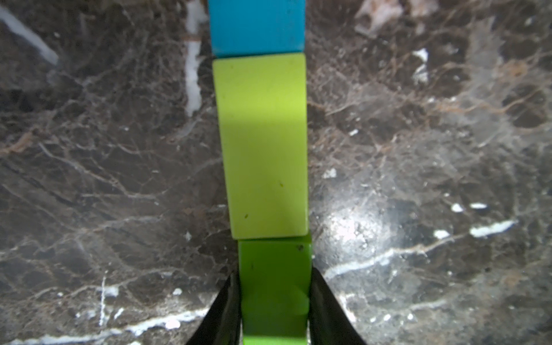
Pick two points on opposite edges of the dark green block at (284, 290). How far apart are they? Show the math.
Physical size ≈ 2.8 cm
Edge pixels: (240, 292), (309, 290)
Size in the image = √((309 - 240)² + (292 - 290)²) = 69 px
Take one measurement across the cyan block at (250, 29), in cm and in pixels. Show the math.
Physical size ≈ 2.9 cm
Edge pixels: (210, 29), (304, 29)
Size in the image = 304 - 210 = 94 px
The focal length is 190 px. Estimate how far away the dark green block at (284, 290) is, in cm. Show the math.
Distance = focal length · physical size / size in the image = 190 · 2.8 / 69 = 7.7 cm
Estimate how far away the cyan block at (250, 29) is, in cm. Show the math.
Distance = focal length · physical size / size in the image = 190 · 2.9 / 94 = 5.9 cm
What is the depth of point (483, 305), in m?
0.098
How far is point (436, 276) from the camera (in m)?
0.095
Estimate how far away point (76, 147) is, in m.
0.083
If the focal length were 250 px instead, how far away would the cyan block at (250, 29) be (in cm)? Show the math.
Distance = focal length · physical size / size in the image = 250 · 2.9 / 94 = 7.7 cm
